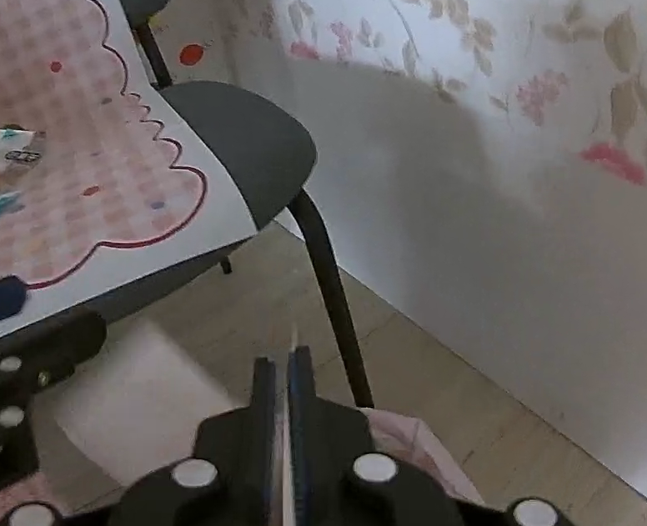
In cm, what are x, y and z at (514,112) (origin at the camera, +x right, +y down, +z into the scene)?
(20.2, -15.5, 49.7)

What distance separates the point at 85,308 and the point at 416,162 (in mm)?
482

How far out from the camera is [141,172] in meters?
0.390

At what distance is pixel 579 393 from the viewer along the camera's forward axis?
0.598 meters

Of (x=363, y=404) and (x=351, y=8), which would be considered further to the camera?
(x=351, y=8)

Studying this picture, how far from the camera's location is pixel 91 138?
482 millimetres

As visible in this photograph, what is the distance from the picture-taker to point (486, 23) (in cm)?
46.5

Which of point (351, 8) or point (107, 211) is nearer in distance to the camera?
point (107, 211)

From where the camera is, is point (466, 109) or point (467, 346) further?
point (467, 346)

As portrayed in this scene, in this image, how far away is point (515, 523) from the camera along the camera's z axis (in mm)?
68

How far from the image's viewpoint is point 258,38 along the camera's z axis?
819 mm

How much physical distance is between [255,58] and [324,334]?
50.1 cm

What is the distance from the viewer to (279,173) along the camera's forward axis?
1.224 ft

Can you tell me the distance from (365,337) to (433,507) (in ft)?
2.577

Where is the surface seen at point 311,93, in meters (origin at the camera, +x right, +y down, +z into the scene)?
(-0.016, -0.267, 0.782)

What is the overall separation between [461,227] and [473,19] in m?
0.272

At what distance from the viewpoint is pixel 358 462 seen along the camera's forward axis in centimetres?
8.2
